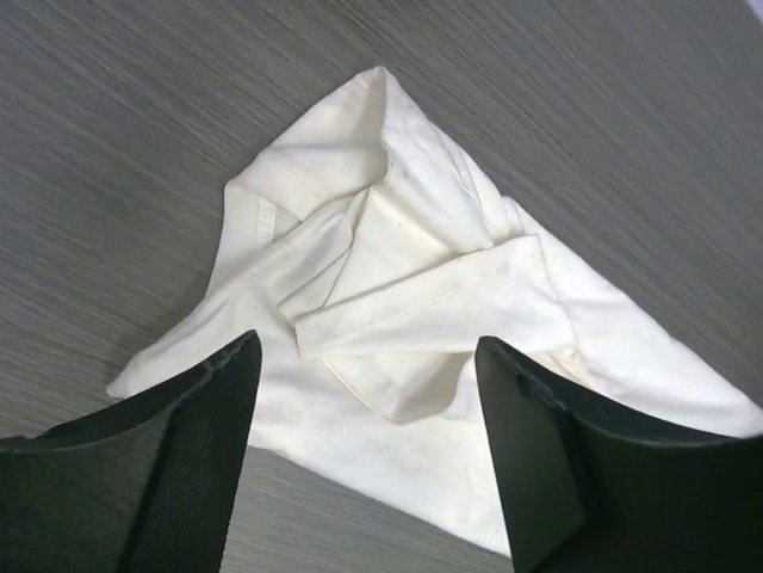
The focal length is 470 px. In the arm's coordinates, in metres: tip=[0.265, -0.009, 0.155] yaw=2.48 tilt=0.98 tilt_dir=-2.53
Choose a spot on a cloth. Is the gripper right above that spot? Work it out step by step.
Cloth: pixel (374, 253)
Spot straight below the gripper: (281, 330)
Gap right in the image ≈ 0.058 m
Gap up in the image ≈ 0.046 m
Image right, in the arm's axes = (cos(yaw), sin(yaw)) = (cos(2.48), sin(2.48)) = (-0.789, 0.614)
Image up, in the arm's axes = (-sin(yaw), cos(yaw)) = (-0.614, -0.789)
Move = gap right * image right + gap up * image up = 0.058 * (-0.789, 0.614) + 0.046 * (-0.614, -0.789) = (-0.074, -0.001) m
Goal = tip + move = (0.265, -0.009) + (-0.074, -0.001) = (0.191, -0.010) m
Distance to move = sqrt((-0.074)^2 + (-0.001)^2) = 0.074 m
Lined up (within 0.02 m)? 0.074 >= 0.02, so no
